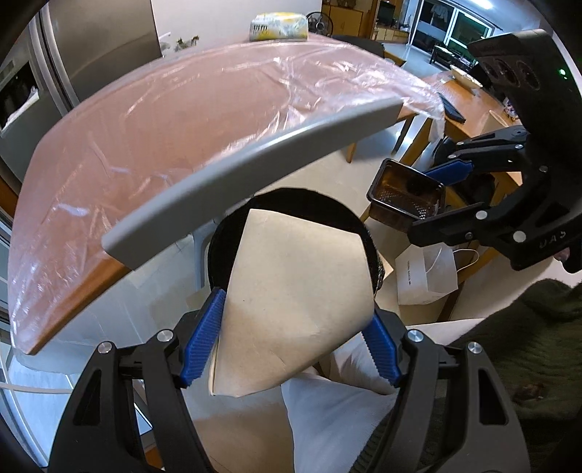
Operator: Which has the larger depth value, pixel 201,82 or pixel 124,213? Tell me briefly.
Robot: pixel 201,82
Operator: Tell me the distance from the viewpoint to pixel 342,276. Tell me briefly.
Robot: Estimated at 10.1 cm.
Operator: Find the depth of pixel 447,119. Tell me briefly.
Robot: About 39.8 cm from the camera.
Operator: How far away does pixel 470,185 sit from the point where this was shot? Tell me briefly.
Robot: Around 63.3 cm.
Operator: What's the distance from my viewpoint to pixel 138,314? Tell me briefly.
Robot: Depth: 75.1 cm.
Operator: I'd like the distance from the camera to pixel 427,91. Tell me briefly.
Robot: That's 24.2 cm.
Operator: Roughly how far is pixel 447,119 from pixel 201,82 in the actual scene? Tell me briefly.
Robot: They're about 56.0 cm apart.
